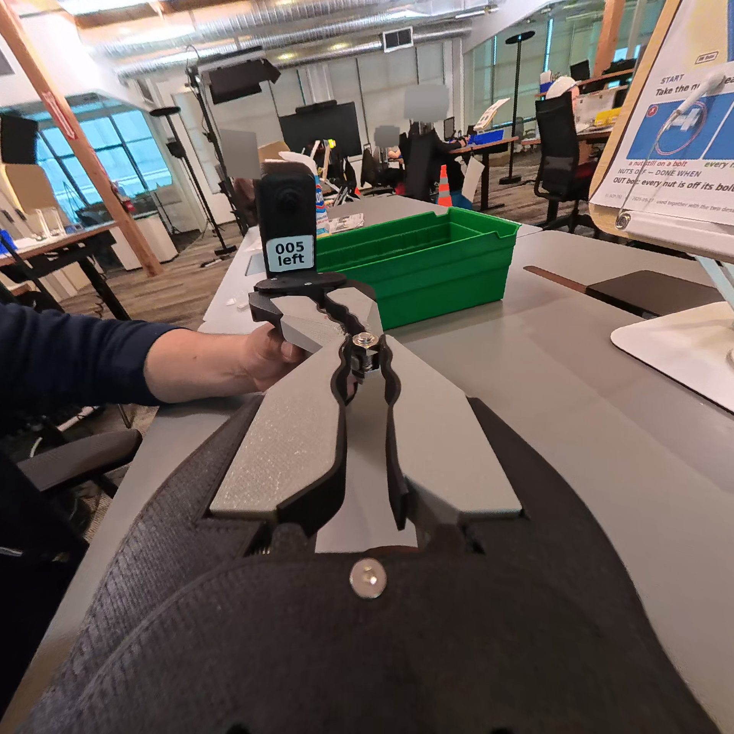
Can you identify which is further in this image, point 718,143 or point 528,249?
point 528,249

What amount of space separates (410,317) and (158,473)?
1.123ft

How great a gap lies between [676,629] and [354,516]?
17.6cm

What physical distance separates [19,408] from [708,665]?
57.8 cm

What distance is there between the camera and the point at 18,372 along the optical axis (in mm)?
322

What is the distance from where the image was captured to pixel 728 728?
123 millimetres

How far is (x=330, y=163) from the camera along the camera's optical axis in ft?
14.687

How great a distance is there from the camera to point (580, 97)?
2441 millimetres

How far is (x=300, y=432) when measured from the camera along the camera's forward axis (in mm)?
82

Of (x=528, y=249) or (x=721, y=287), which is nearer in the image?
(x=721, y=287)

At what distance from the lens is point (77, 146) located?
3.642 m

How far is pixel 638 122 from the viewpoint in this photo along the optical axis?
0.258 m

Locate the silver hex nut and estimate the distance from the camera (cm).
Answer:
(366, 350), 13.9 cm

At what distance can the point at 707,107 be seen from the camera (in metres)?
0.213

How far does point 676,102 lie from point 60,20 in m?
6.560

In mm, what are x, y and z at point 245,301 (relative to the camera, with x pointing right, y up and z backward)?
(-257, 138, -650)

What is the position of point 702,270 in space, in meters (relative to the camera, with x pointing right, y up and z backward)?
(0.453, 0.130, -0.416)
